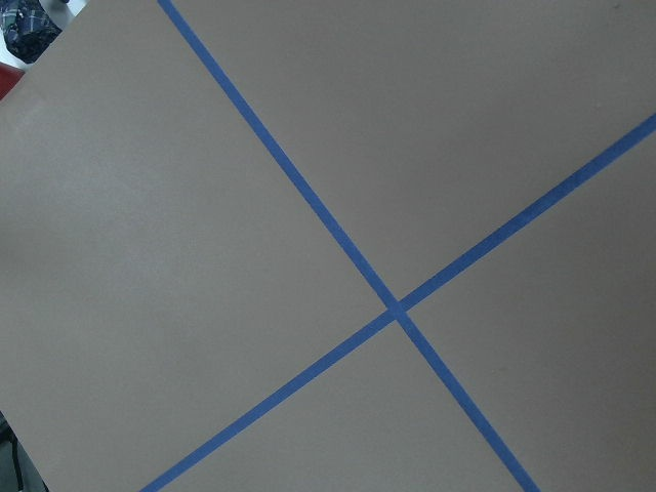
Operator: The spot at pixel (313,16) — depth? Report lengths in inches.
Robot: 15.4 inches
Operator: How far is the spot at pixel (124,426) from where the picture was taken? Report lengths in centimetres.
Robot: 45.3 centimetres
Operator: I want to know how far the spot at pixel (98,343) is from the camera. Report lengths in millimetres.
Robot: 458 millimetres
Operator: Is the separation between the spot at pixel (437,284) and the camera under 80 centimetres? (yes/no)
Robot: Yes
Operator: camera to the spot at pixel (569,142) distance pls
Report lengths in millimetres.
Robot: 344 millimetres
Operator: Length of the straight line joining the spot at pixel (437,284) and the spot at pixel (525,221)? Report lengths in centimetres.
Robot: 8.0 centimetres
